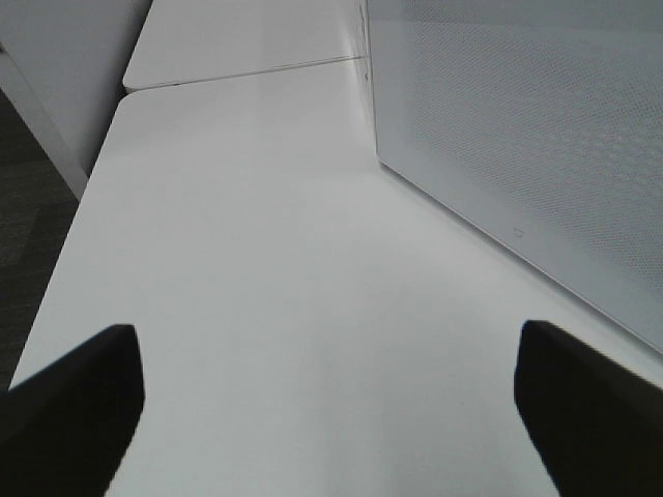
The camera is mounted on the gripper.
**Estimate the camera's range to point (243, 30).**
78.9 cm

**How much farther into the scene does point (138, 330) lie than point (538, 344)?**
33.3 cm

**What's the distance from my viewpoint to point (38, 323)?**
46.7 cm

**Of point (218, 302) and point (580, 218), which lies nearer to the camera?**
point (580, 218)

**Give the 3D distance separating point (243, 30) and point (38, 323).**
52.2 cm

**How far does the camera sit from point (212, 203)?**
53.8 cm

